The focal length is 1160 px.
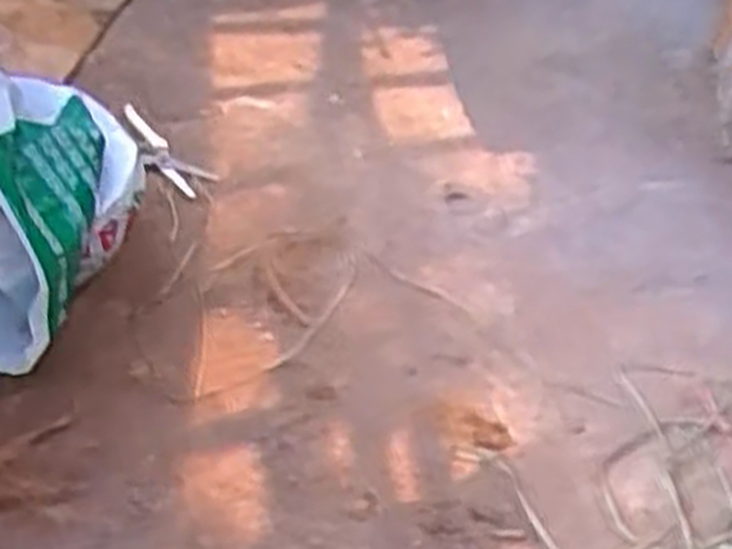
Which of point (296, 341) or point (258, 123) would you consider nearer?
point (296, 341)

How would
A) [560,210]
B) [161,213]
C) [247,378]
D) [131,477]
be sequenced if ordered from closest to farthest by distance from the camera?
[131,477]
[247,378]
[161,213]
[560,210]

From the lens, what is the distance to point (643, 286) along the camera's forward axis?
1.298 meters

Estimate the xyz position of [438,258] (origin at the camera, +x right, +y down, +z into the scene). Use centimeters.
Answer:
(7.7, -1.7, 128.1)

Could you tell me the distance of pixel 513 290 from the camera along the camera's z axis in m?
1.254

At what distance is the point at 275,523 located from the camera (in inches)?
38.06

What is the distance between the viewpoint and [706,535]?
101.1 centimetres

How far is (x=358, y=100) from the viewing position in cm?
149.7

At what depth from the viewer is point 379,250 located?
4.139 feet

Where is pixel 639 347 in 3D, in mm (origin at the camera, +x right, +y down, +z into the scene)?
(270, 74, 1198)

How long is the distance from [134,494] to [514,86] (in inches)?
32.94

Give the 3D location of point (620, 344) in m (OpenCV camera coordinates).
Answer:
(0.253, 0.071, 1.198)

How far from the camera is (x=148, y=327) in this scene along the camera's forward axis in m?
1.114

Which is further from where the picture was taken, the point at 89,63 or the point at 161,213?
the point at 89,63

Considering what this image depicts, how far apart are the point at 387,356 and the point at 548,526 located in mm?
233

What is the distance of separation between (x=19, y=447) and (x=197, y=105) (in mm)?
584

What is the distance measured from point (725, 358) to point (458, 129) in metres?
0.445

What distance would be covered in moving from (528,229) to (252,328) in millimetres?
377

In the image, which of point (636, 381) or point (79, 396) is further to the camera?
point (636, 381)

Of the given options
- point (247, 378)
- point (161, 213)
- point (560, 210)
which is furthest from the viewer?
point (560, 210)

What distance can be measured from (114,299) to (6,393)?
15.4 cm

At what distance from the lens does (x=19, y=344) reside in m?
1.025

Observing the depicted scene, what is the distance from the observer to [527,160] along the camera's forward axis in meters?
1.445
